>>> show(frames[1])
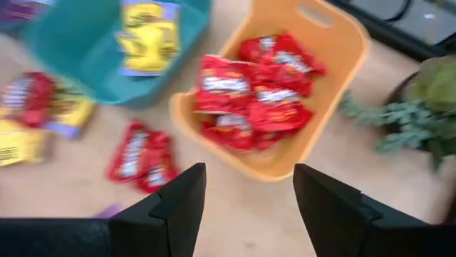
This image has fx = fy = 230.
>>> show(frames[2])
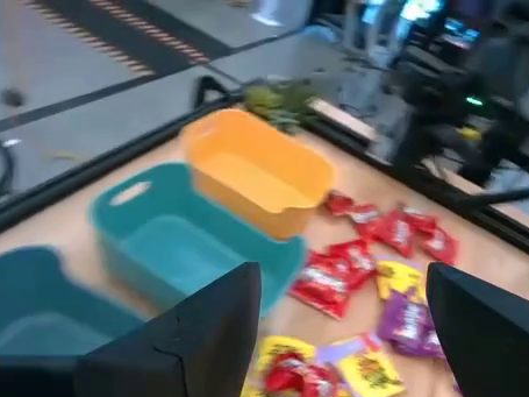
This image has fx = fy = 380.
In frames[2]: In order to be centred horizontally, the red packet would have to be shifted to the left.
